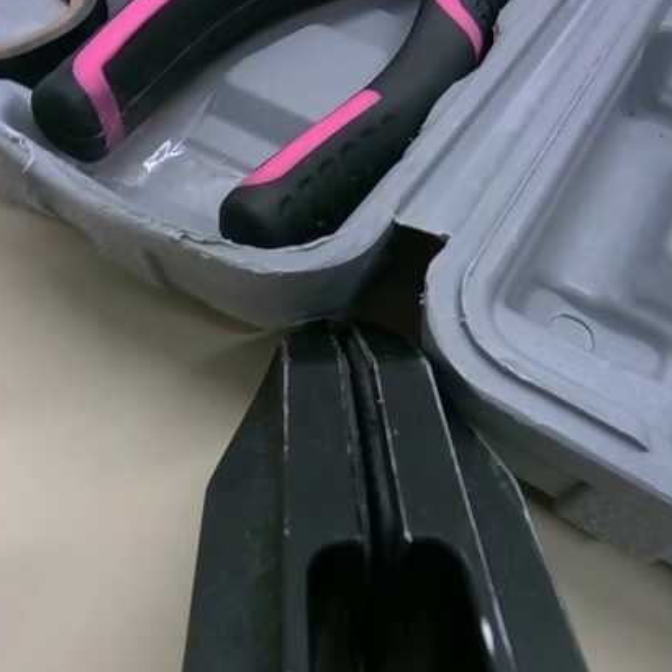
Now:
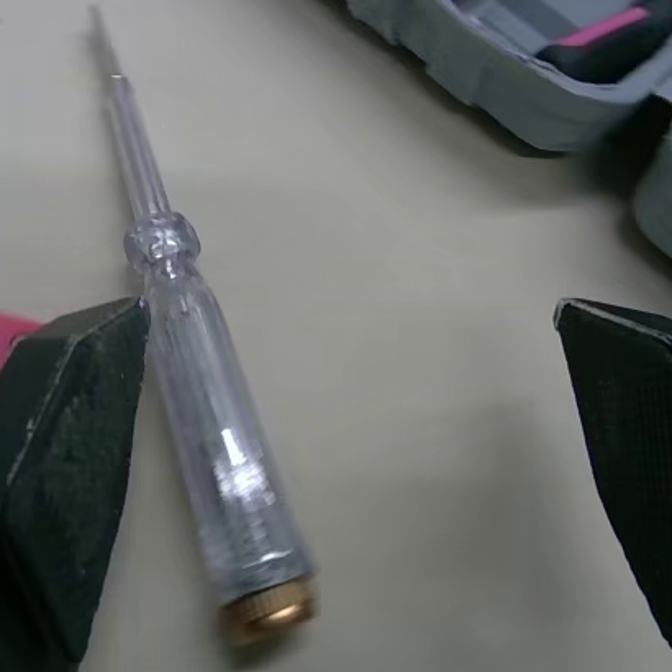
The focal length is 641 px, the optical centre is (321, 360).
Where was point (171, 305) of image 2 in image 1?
out of view
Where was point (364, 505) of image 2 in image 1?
out of view
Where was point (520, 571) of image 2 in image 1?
out of view
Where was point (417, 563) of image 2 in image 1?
out of view
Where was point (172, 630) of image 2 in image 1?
out of view
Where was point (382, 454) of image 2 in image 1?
out of view
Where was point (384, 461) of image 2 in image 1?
out of view
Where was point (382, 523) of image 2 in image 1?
out of view
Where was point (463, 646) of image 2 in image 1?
out of view
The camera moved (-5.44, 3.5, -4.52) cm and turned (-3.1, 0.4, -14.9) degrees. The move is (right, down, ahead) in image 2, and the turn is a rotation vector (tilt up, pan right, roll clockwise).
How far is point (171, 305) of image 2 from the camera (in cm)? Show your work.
Match in image 1: out of view, so can't triangulate
Depth by eye ≈ 10.5 cm
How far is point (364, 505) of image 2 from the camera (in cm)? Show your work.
Match in image 1: out of view, so can't triangulate
Depth by eye ≈ 10.3 cm
